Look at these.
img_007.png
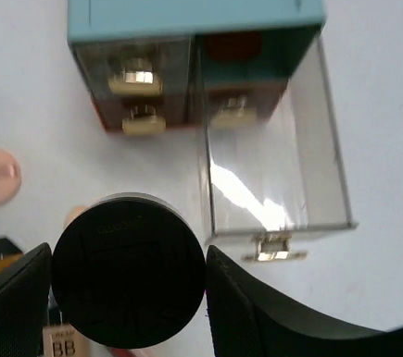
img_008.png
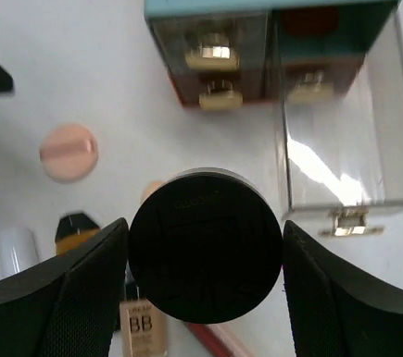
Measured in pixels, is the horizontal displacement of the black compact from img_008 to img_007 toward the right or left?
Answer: left
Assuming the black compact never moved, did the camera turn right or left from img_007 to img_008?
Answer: left
